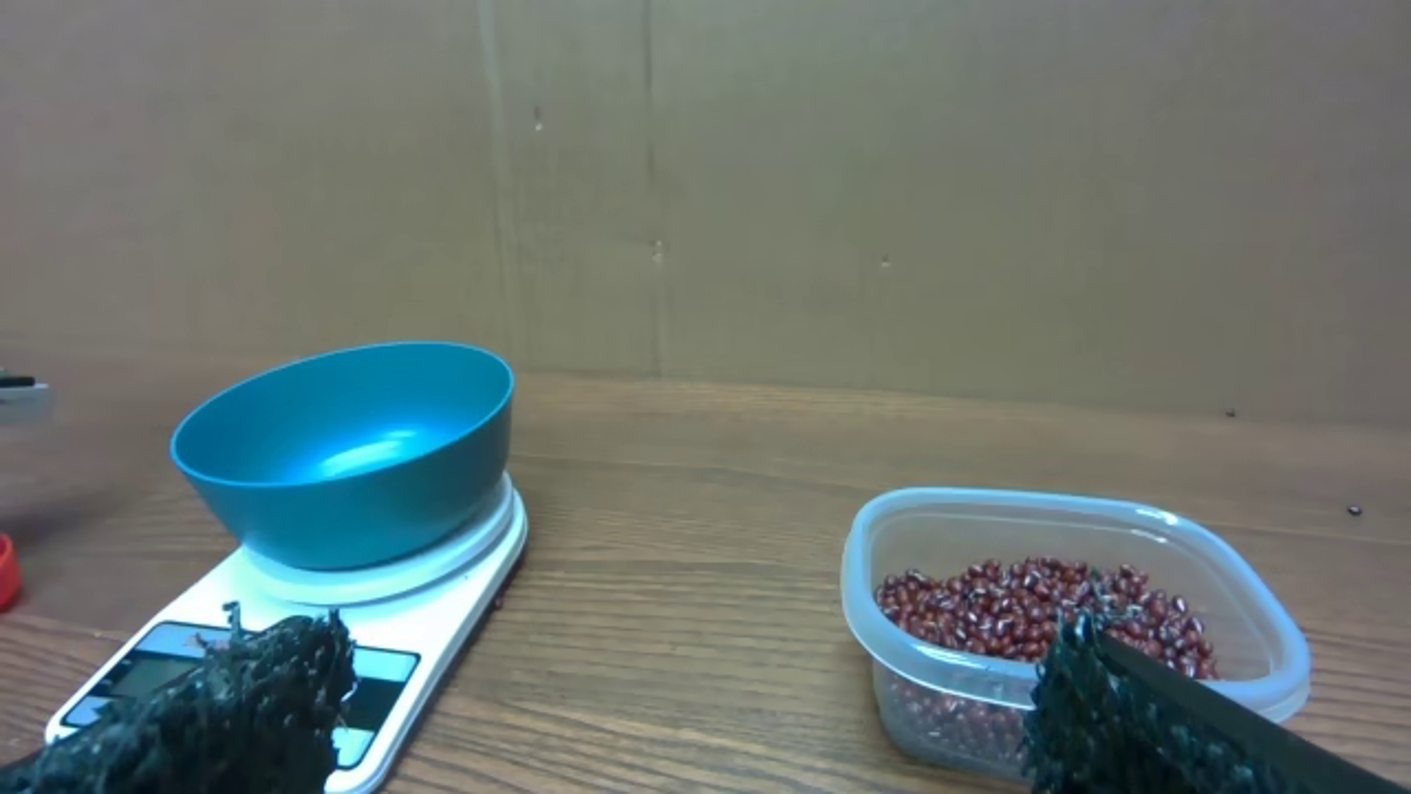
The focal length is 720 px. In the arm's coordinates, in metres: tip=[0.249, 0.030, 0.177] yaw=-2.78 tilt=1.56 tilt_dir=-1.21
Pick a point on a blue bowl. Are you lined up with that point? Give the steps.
Blue bowl: at (340, 455)
Where the gripper would land, going straight down: below the picture
Offset right in the picture ≈ -0.226 m
Offset up in the picture ≈ 0.310 m
Picture right, in the arm's axes = (cos(yaw), sin(yaw)) = (cos(-2.78), sin(-2.78)) = (-0.935, -0.354)
Picture up, in the arm's axes = (-sin(yaw), cos(yaw)) = (0.354, -0.935)
Move = offset right × picture right + offset up × picture up = -0.226 × (-0.935, -0.354) + 0.310 × (0.354, -0.935) = (0.321, -0.210) m
Target = tip + move = (0.249, 0.030) + (0.321, -0.210) = (0.570, -0.180) m
Length of the move = √(0.321² + (-0.210)²) = 0.384 m
Lined up (within 0.02 m)? 0.384 ≥ 0.02, so no
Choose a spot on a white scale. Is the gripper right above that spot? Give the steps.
White scale: at (413, 603)
Where the gripper would land, going straight down: below the picture
Offset right in the picture ≈ -0.144 m
Offset up in the picture ≈ 0.202 m
Picture right, in the arm's axes = (cos(yaw), sin(yaw)) = (cos(-2.78), sin(-2.78)) = (-0.935, -0.354)
Picture up, in the arm's axes = (-sin(yaw), cos(yaw)) = (0.354, -0.935)
Move = offset right × picture right + offset up × picture up = -0.144 × (-0.935, -0.354) + 0.202 × (0.354, -0.935) = (0.206, -0.138) m
Target = tip + move = (0.249, 0.030) + (0.206, -0.138) = (0.455, -0.108) m
Length of the move = √(0.206² + (-0.138)²) = 0.248 m
Lined up (within 0.02 m)? 0.248 ≥ 0.02, so no
